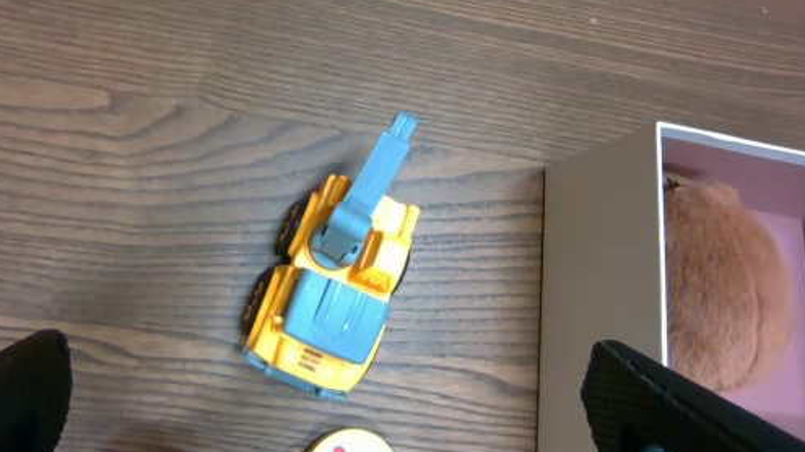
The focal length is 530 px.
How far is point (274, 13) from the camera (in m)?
0.32
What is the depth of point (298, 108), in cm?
30.7
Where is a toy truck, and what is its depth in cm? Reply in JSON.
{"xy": [316, 314], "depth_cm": 21.5}
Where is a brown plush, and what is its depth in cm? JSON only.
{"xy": [731, 317], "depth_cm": 24.3}
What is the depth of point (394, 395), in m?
0.28
